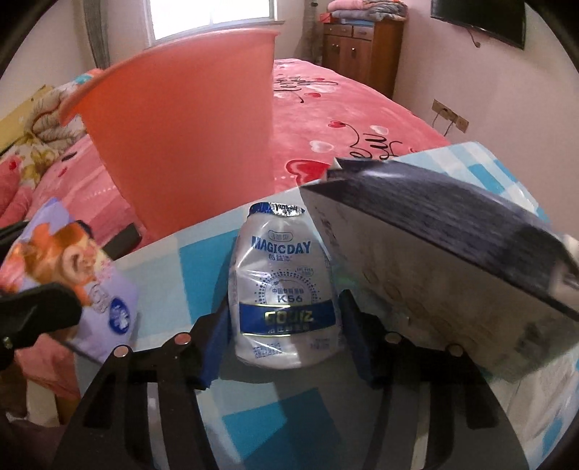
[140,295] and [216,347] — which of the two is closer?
[216,347]

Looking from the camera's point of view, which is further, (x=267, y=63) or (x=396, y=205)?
(x=267, y=63)

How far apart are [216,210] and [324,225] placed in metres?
0.124

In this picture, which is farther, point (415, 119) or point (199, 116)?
point (415, 119)

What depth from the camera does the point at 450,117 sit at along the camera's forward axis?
1074mm

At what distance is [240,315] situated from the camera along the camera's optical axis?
3.66 inches

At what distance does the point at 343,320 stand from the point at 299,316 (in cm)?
2.3

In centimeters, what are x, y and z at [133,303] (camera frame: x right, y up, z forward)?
(-8.1, -3.3, 9.1)

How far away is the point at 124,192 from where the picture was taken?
16.2cm

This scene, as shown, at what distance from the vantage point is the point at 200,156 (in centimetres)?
15.1

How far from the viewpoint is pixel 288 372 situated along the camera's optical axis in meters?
0.103

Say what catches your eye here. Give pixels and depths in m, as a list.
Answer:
- checked table (159, 289): 0.127 m
- bucket (188, 130): 0.130 m
- pink bed (344, 109): 0.547 m

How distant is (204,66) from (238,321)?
0.483 feet

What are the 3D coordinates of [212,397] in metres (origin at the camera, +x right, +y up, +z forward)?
(-0.042, -0.085, 0.093)

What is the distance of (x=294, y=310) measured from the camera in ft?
0.319

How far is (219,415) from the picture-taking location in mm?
87

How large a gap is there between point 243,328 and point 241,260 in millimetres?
33

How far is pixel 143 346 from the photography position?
0.105 m
